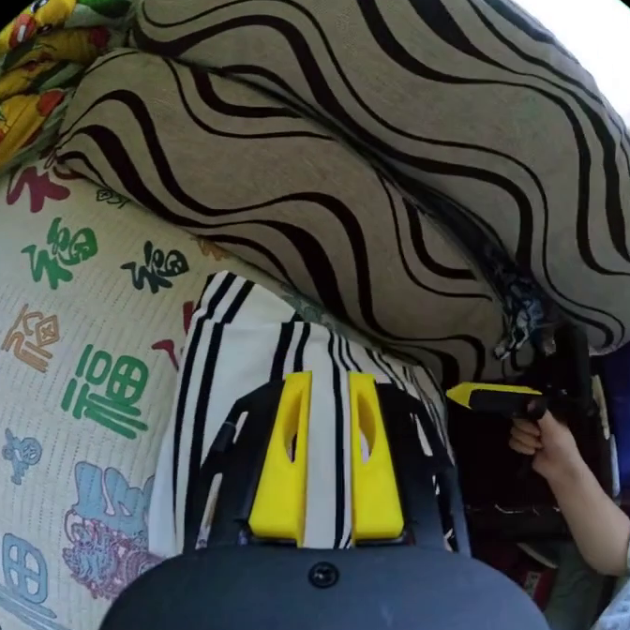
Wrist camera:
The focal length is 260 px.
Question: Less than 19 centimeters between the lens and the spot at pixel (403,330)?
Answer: no

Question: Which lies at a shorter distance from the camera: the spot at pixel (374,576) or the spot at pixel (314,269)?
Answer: the spot at pixel (374,576)

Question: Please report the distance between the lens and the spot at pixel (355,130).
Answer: 27.3 centimeters

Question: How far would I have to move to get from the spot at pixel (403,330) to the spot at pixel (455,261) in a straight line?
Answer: 13.8 centimeters

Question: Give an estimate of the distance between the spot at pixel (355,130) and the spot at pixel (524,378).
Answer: 57.9 centimeters

